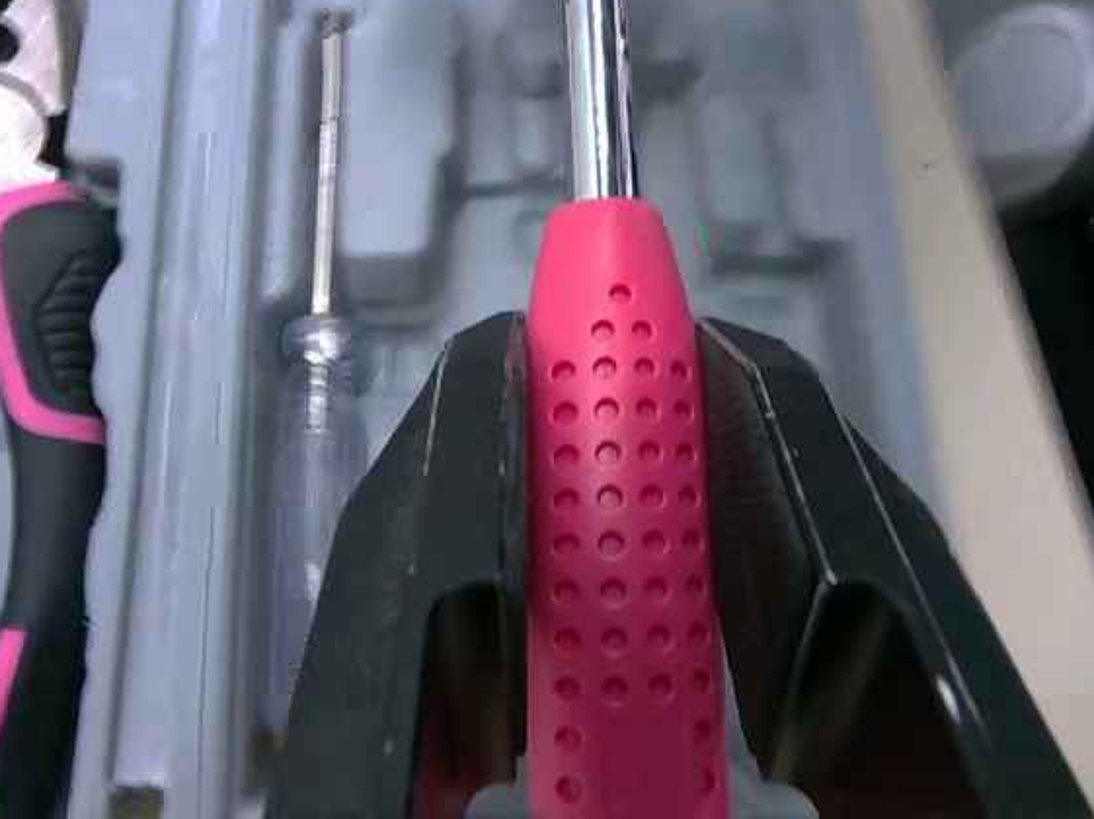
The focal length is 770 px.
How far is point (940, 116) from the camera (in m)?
0.174
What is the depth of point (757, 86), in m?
0.151
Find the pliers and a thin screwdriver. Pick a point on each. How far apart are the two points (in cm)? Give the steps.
Pliers: pixel (43, 244), depth ≈ 12.1 cm
Thin screwdriver: pixel (320, 457), depth ≈ 13.0 cm
Gap across the image ≈ 5.4 cm
Depth gap = 13.0 - 12.1 = 0.9 cm
Straight-line distance = sqrt(gap across the image^2 + depth gap^2) = sqrt(5.4^2 + 0.9^2) = 5.5 cm
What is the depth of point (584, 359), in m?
0.086
